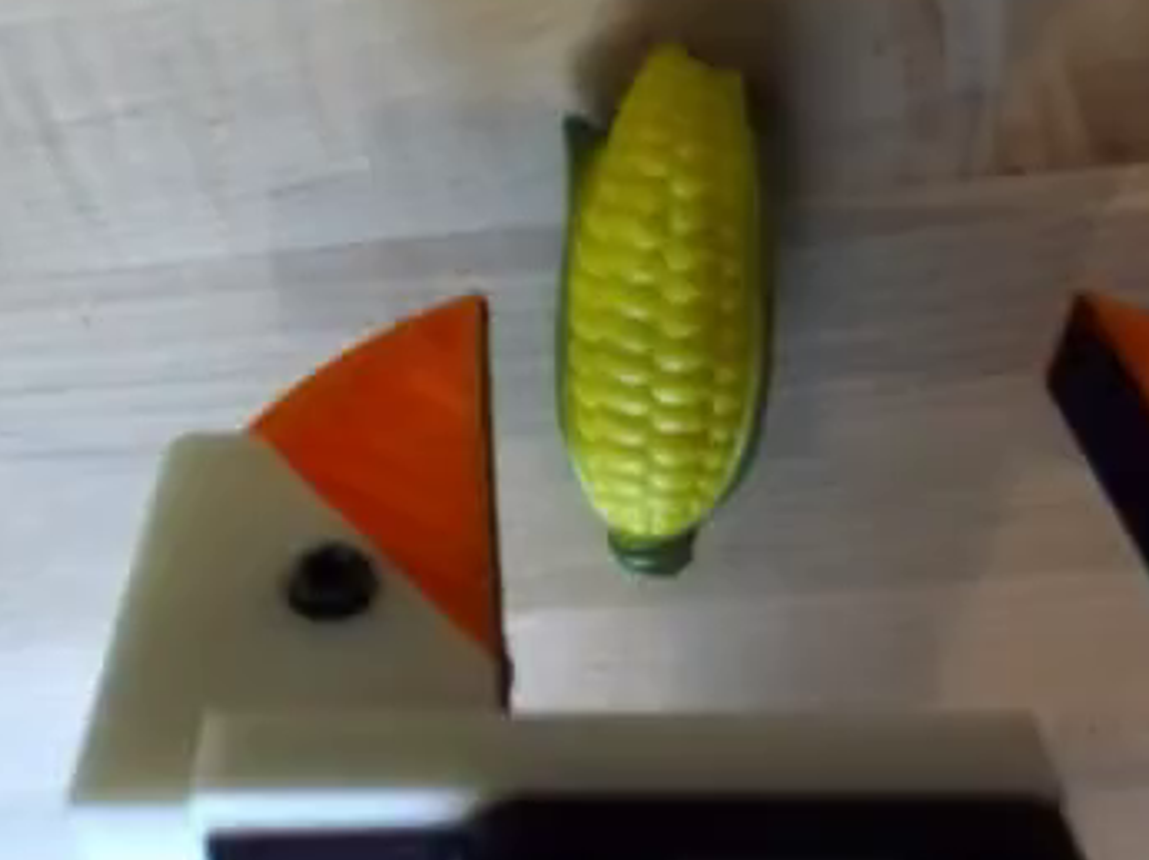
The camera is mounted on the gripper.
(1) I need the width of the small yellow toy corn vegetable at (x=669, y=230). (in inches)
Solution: 1.3 inches
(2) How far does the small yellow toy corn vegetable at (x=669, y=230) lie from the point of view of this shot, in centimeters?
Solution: 18.4 centimeters
